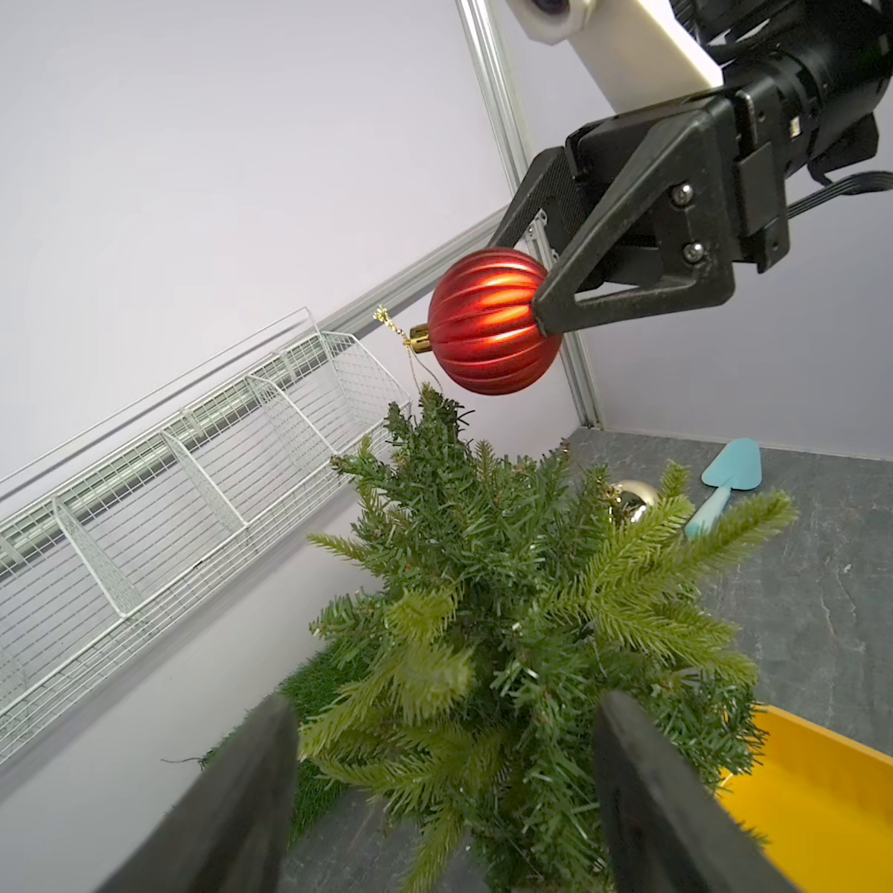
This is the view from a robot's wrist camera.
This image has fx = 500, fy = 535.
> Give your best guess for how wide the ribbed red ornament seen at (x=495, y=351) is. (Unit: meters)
0.040 meters
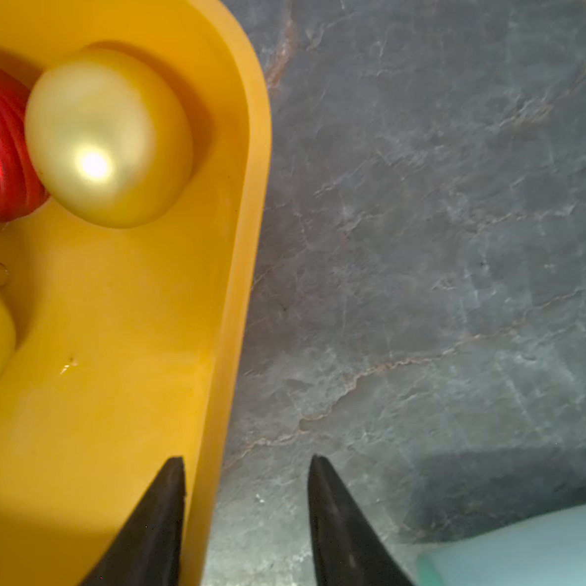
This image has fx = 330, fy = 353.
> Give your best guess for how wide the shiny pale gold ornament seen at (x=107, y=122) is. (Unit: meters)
0.051 meters
